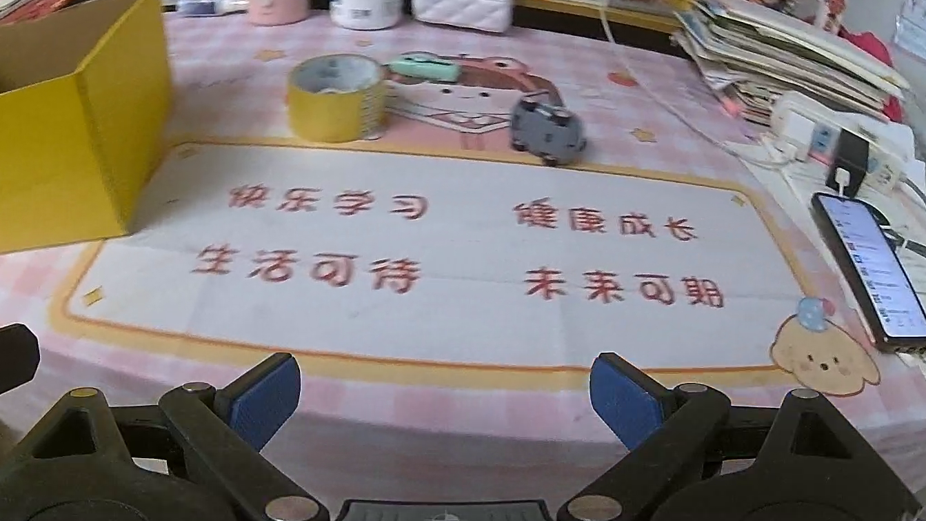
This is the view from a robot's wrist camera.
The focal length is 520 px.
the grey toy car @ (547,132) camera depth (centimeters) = 39.0
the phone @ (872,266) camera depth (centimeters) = 30.6
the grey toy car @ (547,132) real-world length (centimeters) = 6.3
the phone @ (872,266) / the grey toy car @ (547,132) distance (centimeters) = 29.6
